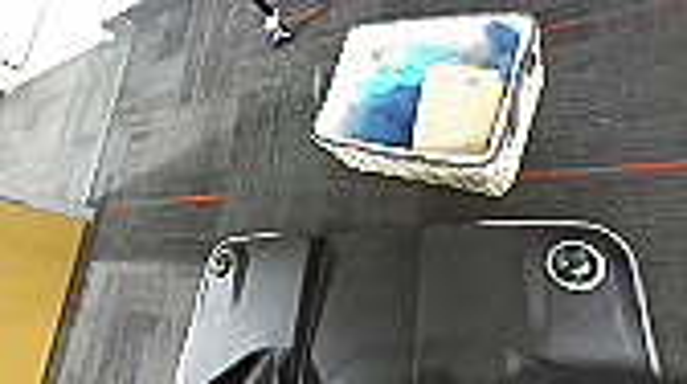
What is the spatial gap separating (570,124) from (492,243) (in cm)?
39.1

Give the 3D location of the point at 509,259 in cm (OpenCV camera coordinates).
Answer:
(21.6, 7.9, 43.9)

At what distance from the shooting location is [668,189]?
1.908 feet

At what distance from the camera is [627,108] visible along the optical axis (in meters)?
0.643

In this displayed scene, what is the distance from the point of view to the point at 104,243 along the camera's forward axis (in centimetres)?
137.4

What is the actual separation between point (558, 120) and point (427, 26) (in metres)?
0.317

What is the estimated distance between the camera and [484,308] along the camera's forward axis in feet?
1.420

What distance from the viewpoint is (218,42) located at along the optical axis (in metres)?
1.364

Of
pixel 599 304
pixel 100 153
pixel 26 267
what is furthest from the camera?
pixel 100 153

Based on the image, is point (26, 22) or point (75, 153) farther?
point (26, 22)

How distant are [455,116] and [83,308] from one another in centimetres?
144.9

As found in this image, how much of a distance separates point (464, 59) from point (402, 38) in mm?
139

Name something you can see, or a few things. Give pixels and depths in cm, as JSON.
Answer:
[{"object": "basket", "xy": [435, 173], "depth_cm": 68.6}]

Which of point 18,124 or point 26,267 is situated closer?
point 26,267

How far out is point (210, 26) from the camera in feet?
4.682

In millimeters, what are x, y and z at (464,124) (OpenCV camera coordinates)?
(235, -127, 641)

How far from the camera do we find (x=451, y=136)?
65.0 cm

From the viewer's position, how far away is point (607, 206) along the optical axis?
0.619 metres
